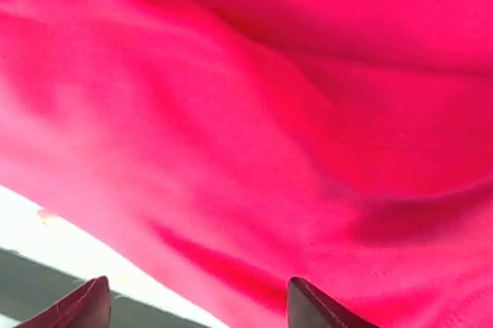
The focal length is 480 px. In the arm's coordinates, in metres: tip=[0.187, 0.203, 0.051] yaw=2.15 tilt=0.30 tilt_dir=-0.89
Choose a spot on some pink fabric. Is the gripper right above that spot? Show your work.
Pink fabric: at (338, 110)
Spot straight below the gripper: (230, 193)
Error right in the image ≈ 0.029 m
Error up in the image ≈ 0.043 m
Image right, in the arm's axes = (cos(yaw), sin(yaw)) = (cos(2.15), sin(2.15)) = (-0.547, 0.837)
Image up, in the arm's axes = (-sin(yaw), cos(yaw)) = (-0.837, -0.547)
Move = error right · image right + error up · image up = 0.029 · (-0.547, 0.837) + 0.043 · (-0.837, -0.547) = (-0.052, 0.001) m
New position = tip + move = (0.187, 0.203) + (-0.052, 0.001) = (0.135, 0.204) m
Length of the move = √((-0.052)² + 0.001²) = 0.052 m
Lined up (within 0.02 m)? 0.052 ≥ 0.02, so no
